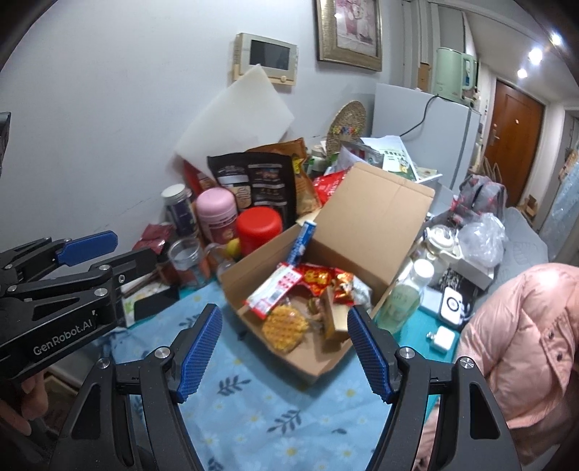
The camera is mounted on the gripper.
> Tell me the distance from the viewpoint to point (153,106).
About 15.4 inches
> Compared with point (191,104), is point (458,309) farther from the camera? Reply YES or NO.
NO
> Quick sanity check: the cardboard box at (369,221) more than 30 inches out from the camera? Reply YES or NO.
NO
> Judging by depth only, is point (284,351) nearer to the viewer than point (148,232)? Reply YES or NO.
YES
> How far away from the viewer does point (249,380) sit?
About 14.3 inches
> how far away is point (212,365) from the camera in this shot
About 15.1 inches
